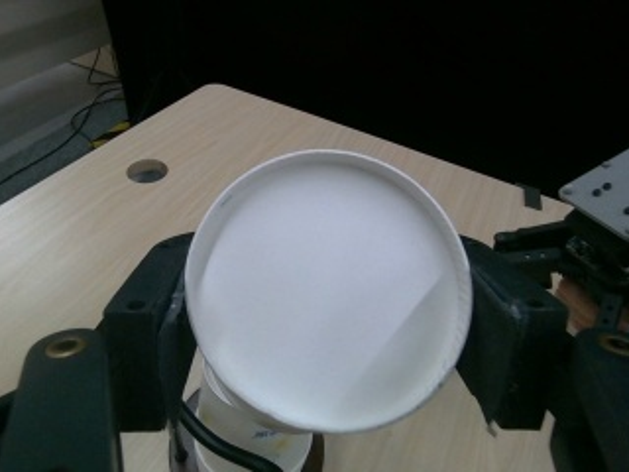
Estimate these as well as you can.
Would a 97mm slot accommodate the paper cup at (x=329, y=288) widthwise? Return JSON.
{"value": true}
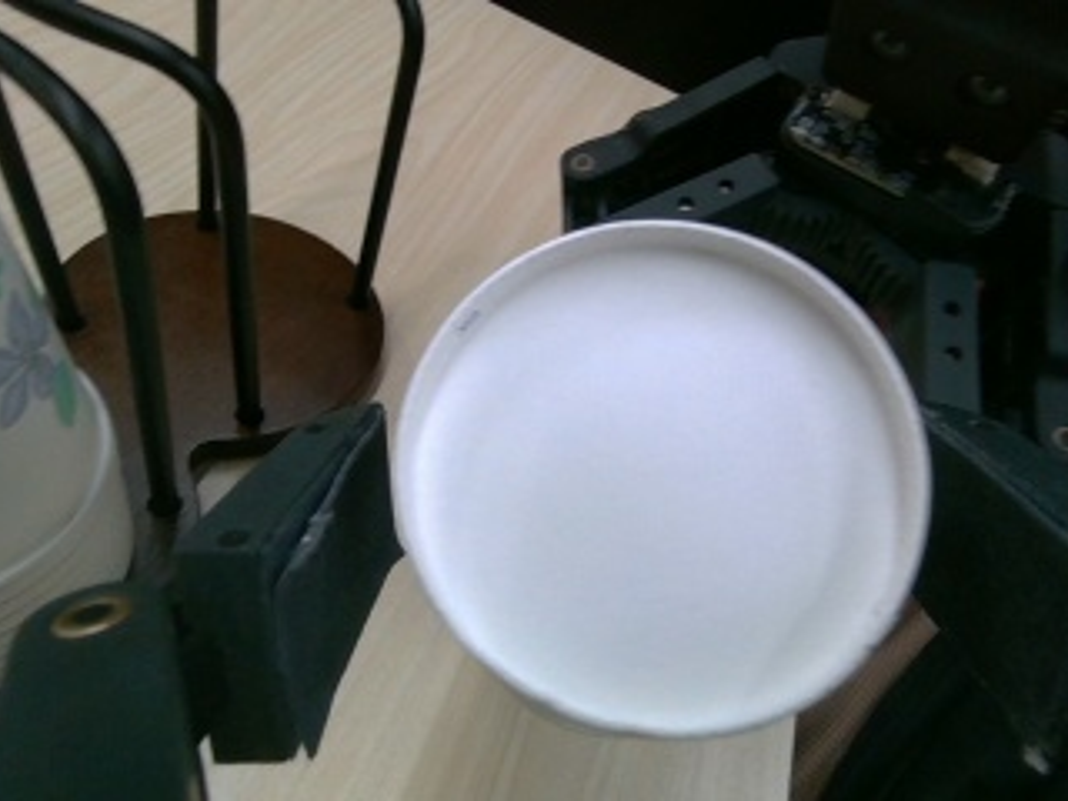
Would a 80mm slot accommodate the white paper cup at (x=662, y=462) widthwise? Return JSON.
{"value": true}
